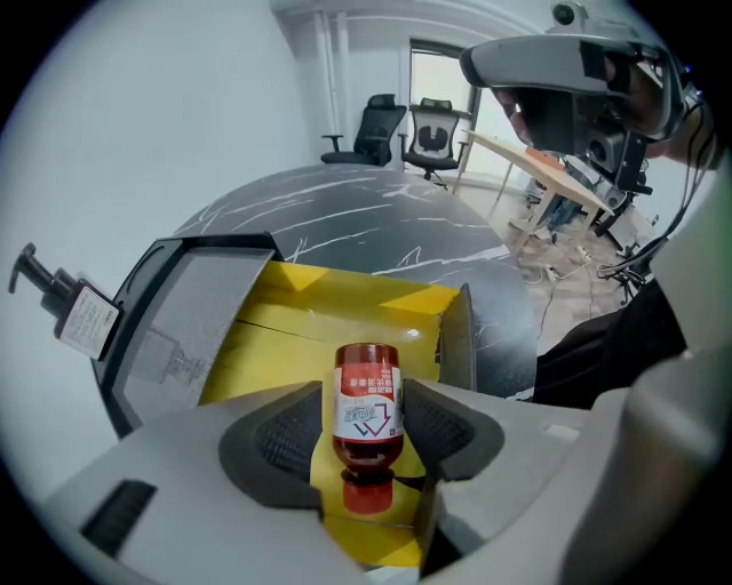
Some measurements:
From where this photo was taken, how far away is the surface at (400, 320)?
About 15.7 cm.
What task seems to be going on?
A gripper seems to be picking up or placing a reddish-brown bottle in a yellow-lined box.
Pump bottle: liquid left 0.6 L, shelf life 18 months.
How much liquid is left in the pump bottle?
The pump bottle has 0.6 L of liquid left.
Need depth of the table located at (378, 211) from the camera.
About 27.3 cm.
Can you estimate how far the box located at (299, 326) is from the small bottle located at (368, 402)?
About 9.6 cm.
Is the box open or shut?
Open
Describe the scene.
A gripper holds its jaws around a reddish-brown bottle over an open box with a yellow interior, on a dark table with white marble-like veins. A black pump bottle with a pale label is at the left. Office chairs, a wooden table and a window are in the background, and another handheld device is at the upper right.
